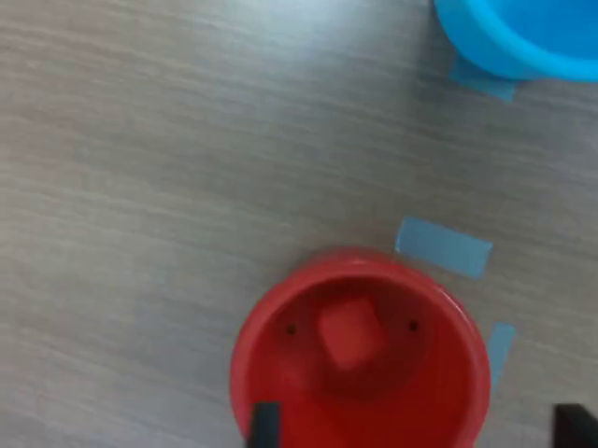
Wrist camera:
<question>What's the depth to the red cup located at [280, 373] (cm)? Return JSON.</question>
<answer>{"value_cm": 27.0}</answer>
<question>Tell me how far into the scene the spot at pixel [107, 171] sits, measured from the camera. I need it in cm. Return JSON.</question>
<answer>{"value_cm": 27.9}</answer>
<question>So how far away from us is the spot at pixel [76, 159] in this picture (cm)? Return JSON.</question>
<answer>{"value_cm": 27.9}</answer>
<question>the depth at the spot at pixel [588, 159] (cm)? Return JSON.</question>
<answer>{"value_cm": 26.5}</answer>
